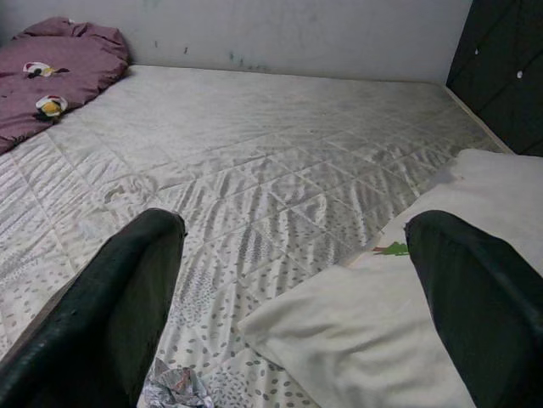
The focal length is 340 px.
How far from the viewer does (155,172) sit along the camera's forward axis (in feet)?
2.542

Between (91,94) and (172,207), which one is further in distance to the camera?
(91,94)

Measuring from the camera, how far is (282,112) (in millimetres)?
1070

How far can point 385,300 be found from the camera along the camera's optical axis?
354 millimetres

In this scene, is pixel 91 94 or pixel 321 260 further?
pixel 91 94

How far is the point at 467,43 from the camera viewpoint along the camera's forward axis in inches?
46.66

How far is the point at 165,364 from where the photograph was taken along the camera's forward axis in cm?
42.5

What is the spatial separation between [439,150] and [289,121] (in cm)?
41.6

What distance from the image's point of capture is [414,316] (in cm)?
33.2

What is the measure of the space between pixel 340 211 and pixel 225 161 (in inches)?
11.94

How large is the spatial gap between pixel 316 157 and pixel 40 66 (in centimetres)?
103.2

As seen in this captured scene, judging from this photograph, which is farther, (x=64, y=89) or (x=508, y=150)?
(x=64, y=89)

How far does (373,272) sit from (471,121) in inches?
35.18

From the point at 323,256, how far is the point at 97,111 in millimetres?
837

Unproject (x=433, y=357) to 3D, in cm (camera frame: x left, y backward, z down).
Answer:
(-14.4, -30.7, 13.9)

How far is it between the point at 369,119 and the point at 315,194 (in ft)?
1.469

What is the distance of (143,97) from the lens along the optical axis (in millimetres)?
1129

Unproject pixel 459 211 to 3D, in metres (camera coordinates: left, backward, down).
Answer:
(-0.247, -0.451, 0.013)

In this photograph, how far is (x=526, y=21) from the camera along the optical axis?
2.952 ft

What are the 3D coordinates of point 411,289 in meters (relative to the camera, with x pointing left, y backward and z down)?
(-0.144, -0.355, 0.091)

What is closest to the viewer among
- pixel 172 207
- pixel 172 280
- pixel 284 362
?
pixel 172 280

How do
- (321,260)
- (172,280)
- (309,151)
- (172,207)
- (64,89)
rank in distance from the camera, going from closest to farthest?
(172,280) < (321,260) < (172,207) < (309,151) < (64,89)

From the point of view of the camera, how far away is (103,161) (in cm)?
80.9
